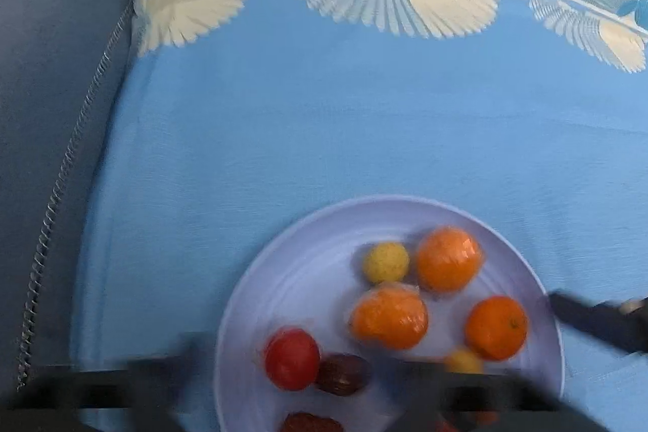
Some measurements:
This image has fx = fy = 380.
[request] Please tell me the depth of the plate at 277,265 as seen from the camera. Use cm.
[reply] about 20.5 cm
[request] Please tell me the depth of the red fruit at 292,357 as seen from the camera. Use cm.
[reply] about 17.0 cm
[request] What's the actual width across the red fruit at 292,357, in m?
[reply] about 0.027 m
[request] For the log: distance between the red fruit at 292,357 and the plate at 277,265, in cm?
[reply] about 5.5 cm
